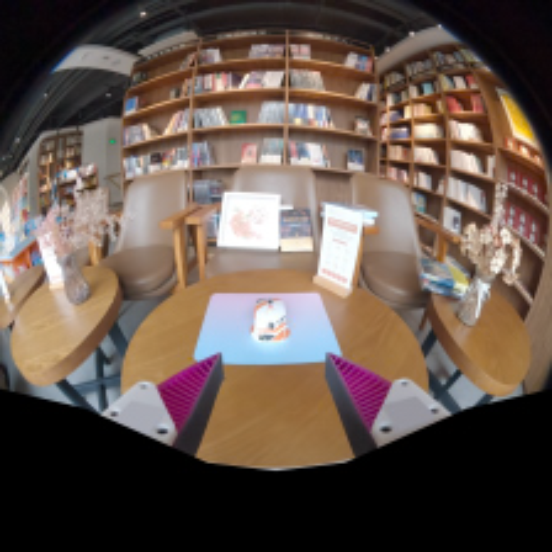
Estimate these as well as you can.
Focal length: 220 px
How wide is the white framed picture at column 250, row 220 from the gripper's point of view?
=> About 27.9 cm, judging by the image.
